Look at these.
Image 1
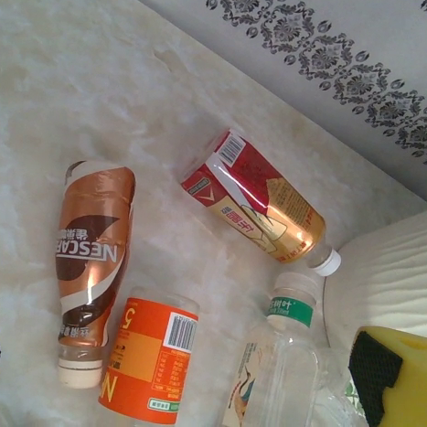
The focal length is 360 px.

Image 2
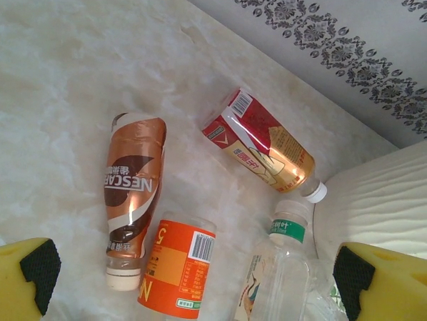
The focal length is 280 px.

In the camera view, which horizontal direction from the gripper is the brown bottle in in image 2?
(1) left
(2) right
1
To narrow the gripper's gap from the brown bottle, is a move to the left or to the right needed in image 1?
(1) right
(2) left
2
